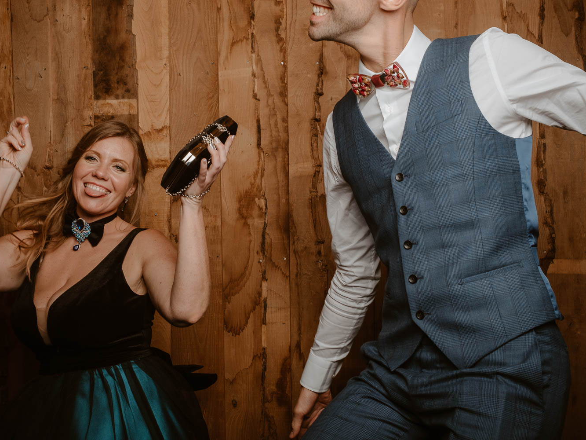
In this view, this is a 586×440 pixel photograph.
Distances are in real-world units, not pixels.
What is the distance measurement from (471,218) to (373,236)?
0.30m

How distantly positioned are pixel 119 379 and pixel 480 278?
38.8 inches

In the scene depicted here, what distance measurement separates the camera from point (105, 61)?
1962 millimetres

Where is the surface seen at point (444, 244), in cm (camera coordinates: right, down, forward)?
(33, 5, 107)

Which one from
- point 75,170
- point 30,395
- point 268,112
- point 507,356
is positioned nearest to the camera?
point 507,356

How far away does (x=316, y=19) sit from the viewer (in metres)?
1.30

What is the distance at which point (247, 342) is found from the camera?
6.22 ft

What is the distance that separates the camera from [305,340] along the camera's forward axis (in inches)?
73.9

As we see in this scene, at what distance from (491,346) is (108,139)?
1.31 m

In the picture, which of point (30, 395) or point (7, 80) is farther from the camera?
point (7, 80)

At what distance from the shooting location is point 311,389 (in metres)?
1.40

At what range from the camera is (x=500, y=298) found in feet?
3.32

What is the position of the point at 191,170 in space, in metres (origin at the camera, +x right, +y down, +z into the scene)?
(-0.27, -0.13, 1.25)

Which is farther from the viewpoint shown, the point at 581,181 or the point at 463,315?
the point at 581,181

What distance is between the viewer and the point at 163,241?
150cm

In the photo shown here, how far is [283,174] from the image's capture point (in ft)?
6.21

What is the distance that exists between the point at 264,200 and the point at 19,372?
4.13 feet

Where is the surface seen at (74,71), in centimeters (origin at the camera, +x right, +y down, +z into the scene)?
(-92, -63, 198)

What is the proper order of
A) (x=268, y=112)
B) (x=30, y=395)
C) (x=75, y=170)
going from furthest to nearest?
(x=268, y=112) > (x=75, y=170) > (x=30, y=395)

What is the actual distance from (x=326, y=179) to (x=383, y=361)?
0.54 meters

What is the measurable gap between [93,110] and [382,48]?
1.28 m

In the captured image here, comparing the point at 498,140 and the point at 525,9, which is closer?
the point at 498,140

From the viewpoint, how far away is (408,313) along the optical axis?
3.80 feet
